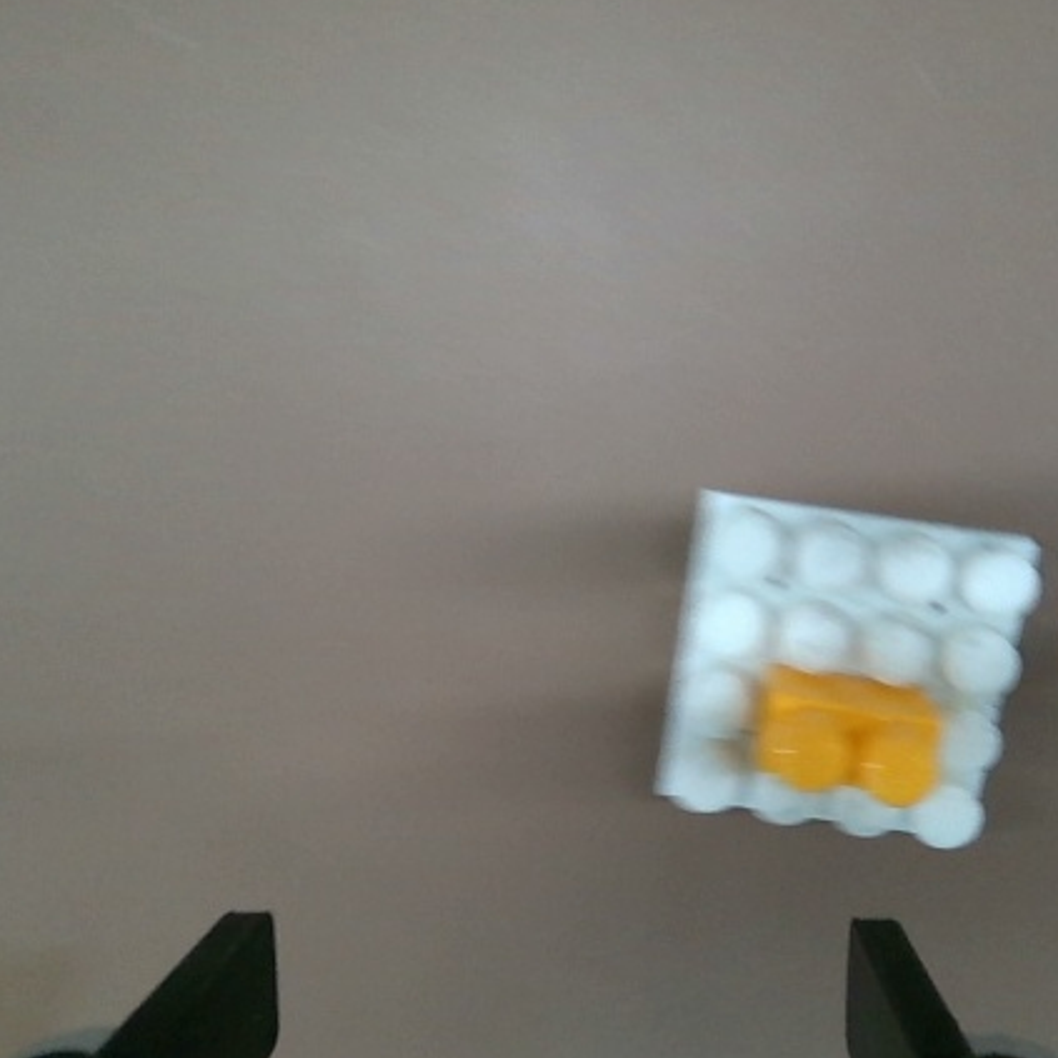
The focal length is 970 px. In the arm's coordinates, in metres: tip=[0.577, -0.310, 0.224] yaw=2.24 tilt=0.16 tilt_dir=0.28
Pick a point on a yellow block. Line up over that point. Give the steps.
Yellow block: pixel (834, 729)
Spot straight below the gripper: (637, 589)
Gap right in the picture ≈ 0.071 m
Gap up in the picture ≈ -0.037 m
Picture right, in the arm's axes = (cos(yaw), sin(yaw)) = (cos(2.24), sin(2.24)) = (-0.620, 0.784)
Picture up, in the arm's axes = (-sin(yaw), cos(yaw)) = (-0.784, -0.620)
Move = gap right × picture right + gap up × picture up = 0.071 × (-0.620, 0.784) + (-0.037) × (-0.784, -0.620) = (-0.015, 0.079) m
Goal = tip + move = (0.577, -0.310) + (-0.015, 0.079) = (0.562, -0.231) m
Length of the move = √((-0.015)² + 0.079²) = 0.080 m
Lined up before moving (within 0.02 m)? 0.080 ≥ 0.02, so no
